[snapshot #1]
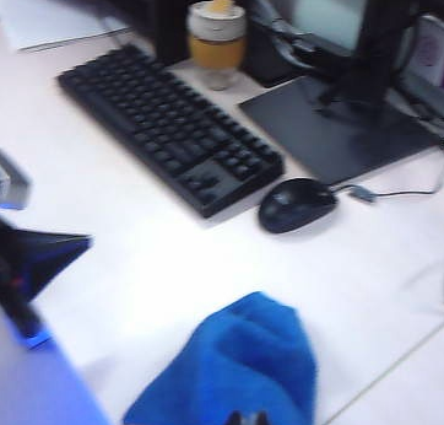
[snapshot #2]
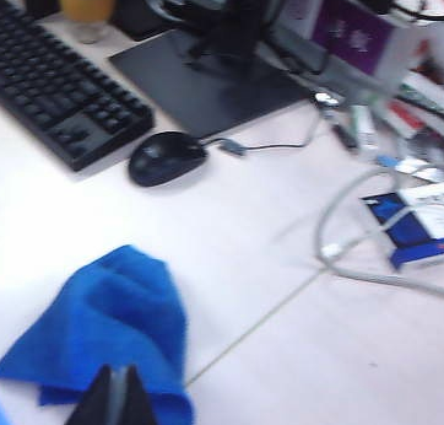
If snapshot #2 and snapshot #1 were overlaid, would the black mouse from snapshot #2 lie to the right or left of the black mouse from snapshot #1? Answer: left
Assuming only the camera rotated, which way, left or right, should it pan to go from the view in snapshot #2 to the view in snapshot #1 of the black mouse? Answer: left
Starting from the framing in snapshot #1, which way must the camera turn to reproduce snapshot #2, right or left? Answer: right
